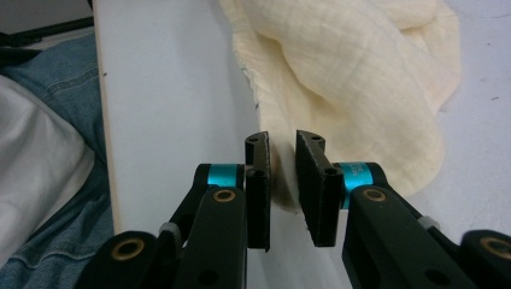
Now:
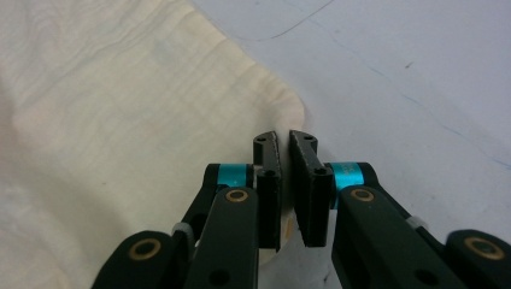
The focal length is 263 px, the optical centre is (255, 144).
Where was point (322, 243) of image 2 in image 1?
on the gripper
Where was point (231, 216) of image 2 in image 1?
on the gripper
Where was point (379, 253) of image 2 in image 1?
on the gripper
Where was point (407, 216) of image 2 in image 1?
on the gripper
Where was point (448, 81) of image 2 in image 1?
out of view
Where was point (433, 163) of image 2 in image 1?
out of view
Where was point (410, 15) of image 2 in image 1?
out of view
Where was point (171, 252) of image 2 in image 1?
on the gripper
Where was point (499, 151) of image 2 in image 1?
out of view
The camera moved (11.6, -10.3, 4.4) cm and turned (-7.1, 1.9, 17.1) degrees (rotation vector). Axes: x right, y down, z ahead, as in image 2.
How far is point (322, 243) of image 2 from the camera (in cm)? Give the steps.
In image 1: it moves with the camera, so can't triangulate
Depth by eye ≈ 8.3 cm
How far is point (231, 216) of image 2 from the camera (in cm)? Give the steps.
In image 1: it moves with the camera, so can't triangulate
Depth by eye ≈ 6.2 cm
